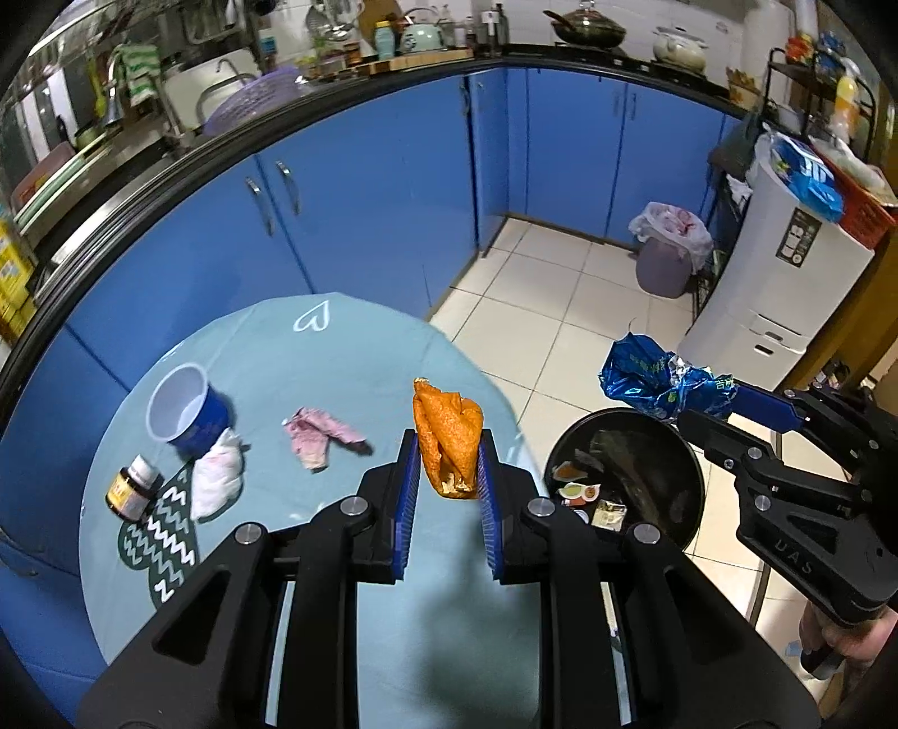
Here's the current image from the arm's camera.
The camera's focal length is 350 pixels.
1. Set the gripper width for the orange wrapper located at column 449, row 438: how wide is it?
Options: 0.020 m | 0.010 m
0.020 m
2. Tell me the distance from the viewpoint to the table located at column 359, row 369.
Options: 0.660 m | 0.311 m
0.311 m
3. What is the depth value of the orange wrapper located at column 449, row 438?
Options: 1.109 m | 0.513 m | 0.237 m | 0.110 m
0.110 m
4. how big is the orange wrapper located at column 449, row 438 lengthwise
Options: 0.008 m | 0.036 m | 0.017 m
0.036 m
